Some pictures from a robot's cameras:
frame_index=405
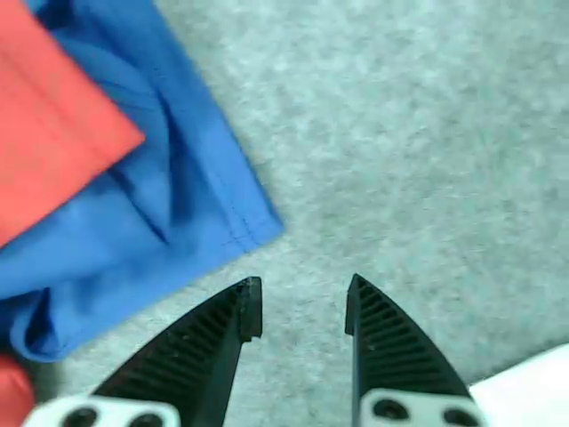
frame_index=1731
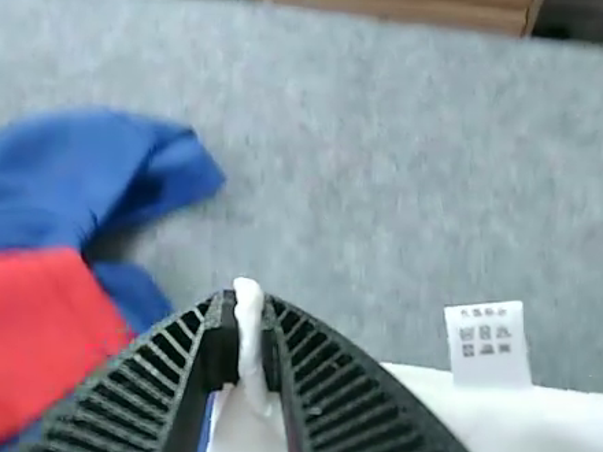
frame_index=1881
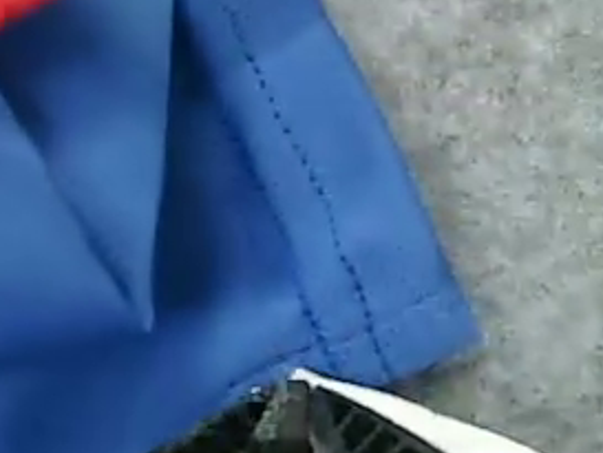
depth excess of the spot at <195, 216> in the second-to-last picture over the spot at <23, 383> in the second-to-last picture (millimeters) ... 90
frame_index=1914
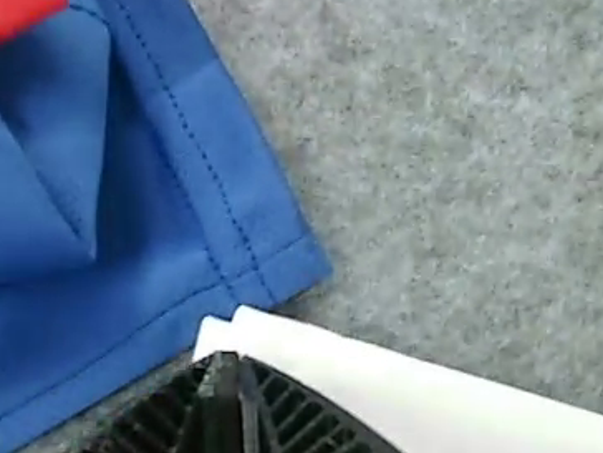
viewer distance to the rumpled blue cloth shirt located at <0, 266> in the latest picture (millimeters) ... 111
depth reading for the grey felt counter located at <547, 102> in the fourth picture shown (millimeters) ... 150
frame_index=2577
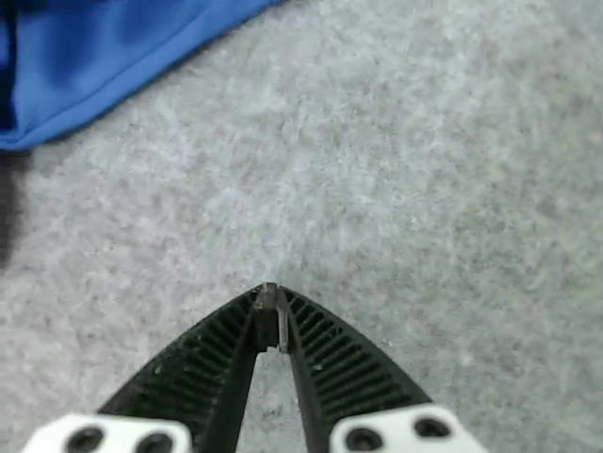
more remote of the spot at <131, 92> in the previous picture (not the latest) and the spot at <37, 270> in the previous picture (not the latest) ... spot at <131, 92> in the previous picture (not the latest)
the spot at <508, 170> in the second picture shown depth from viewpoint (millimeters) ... 319
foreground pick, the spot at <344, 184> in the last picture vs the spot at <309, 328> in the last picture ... spot at <309, 328> in the last picture
